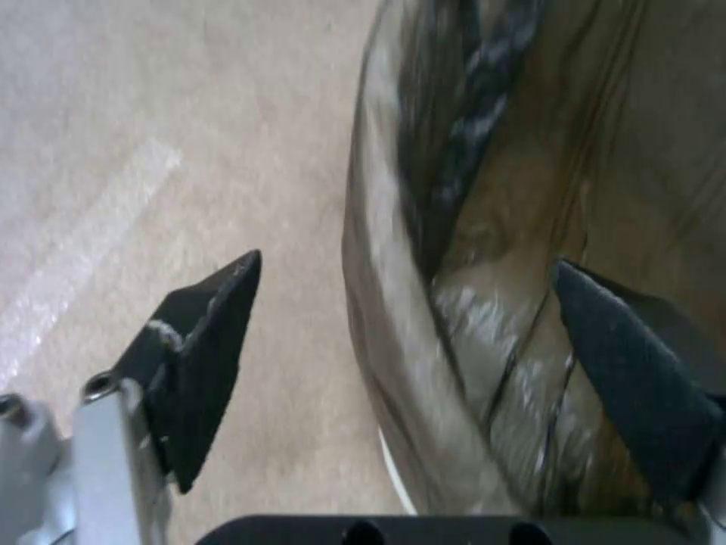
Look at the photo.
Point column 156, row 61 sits 40.7 centimetres from the camera.
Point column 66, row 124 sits 37.1 centimetres from the camera.
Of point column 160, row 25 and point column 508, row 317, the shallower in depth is point column 508, row 317.
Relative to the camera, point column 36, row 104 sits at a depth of 37.7 centimetres.
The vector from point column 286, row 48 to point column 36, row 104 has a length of 25.9 centimetres.
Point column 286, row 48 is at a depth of 42.5 centimetres.
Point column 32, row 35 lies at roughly 40.6 centimetres from the camera.
